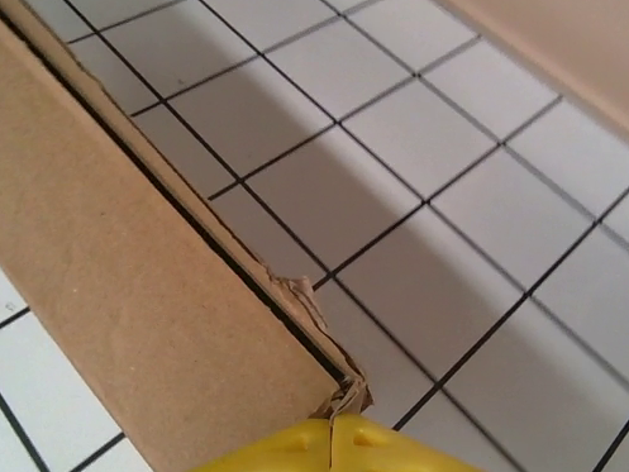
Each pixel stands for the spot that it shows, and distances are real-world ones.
Going straight from the spot at pixel (518, 104) to the spot at pixel (315, 206) covers 22 centimetres.
The spot at pixel (604, 105) appears at a camera distance of 47 centimetres.
The spot at pixel (290, 458) has a depth from the camera of 7 centimetres.
